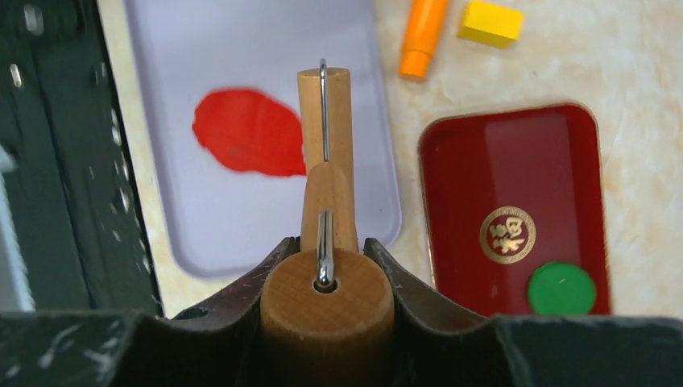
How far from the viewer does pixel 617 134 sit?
0.337 m

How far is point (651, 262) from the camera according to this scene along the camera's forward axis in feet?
1.136

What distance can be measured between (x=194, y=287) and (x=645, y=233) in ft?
1.485

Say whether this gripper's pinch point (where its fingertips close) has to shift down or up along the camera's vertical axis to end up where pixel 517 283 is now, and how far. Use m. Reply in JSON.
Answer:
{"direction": "down", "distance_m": 0.066}

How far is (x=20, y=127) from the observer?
0.324 m

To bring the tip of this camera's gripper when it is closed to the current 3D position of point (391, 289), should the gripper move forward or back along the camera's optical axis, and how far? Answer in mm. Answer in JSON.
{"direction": "back", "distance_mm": 64}

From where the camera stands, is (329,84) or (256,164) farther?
(256,164)

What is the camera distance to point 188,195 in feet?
1.098

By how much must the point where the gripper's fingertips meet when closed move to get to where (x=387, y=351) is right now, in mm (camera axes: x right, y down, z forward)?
(15, 16, -67)

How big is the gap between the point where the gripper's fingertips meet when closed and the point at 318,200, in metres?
0.020

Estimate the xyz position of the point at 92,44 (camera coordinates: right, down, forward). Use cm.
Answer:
(-23.5, -14.2, 32.4)

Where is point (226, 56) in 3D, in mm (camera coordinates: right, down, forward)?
(-108, -131, 326)

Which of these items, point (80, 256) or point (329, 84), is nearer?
point (329, 84)

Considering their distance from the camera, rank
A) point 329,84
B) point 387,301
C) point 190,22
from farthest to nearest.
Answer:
point 190,22 > point 329,84 > point 387,301

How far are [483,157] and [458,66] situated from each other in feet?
0.296

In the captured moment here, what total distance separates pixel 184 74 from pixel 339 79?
0.210 metres

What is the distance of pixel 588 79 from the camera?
13.11 inches

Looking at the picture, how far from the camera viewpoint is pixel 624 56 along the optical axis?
33.2cm

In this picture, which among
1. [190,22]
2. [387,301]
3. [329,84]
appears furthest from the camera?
[190,22]

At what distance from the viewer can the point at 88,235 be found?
1.097 ft

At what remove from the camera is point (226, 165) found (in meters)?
0.331

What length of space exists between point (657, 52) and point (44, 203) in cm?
60.6

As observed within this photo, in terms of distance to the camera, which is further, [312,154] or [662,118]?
[662,118]

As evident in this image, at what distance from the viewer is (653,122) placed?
337mm

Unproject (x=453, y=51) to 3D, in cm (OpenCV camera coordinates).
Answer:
(10.6, -13.8, 33.0)

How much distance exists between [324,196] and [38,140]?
0.332 meters

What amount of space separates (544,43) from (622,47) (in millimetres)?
76
